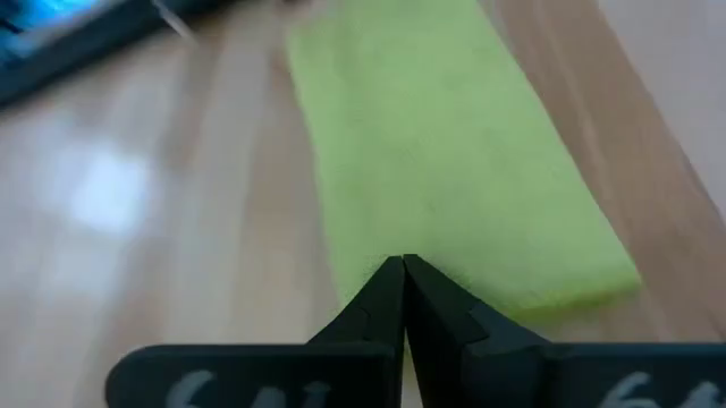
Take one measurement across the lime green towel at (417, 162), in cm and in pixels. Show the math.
Physical size ≈ 8.9 cm
Edges: (318, 183), (556, 135)
Size in pixels = √((556 - 318)² + (183 - 135)²) = 243 px
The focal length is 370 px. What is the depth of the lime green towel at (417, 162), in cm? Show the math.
Distance from the camera = focal length × physical size / size in pixels = 370 × 8.9 / 243 = 13.6 cm
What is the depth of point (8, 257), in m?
0.253
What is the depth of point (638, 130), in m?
0.124
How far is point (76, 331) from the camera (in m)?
0.188
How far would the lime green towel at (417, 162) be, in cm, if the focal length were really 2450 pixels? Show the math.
Distance from the camera = focal length × physical size / size in pixels = 2450 × 8.9 / 243 = 89.7 cm
